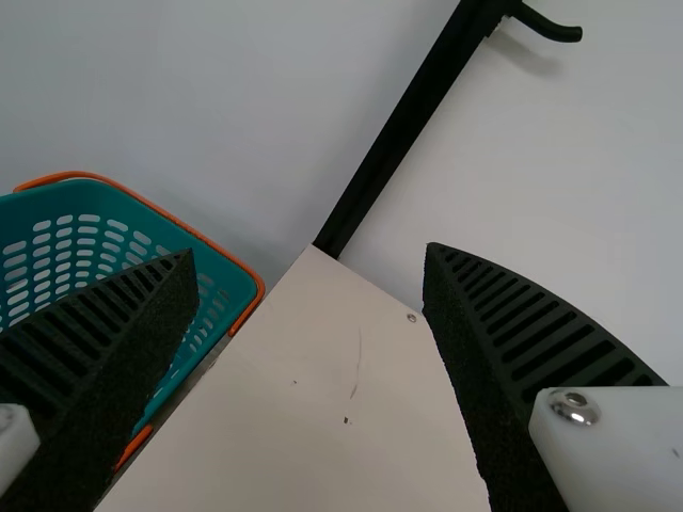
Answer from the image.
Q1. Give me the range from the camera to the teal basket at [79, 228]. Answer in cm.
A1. 54.5 centimeters

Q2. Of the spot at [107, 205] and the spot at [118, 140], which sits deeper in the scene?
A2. The spot at [118, 140]

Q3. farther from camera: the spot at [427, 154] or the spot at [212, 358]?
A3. The spot at [427, 154]

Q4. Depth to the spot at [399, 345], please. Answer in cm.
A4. 51.0 centimeters

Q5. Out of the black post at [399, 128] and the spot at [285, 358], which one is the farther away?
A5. The black post at [399, 128]

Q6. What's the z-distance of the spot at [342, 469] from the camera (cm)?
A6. 35.2 centimeters

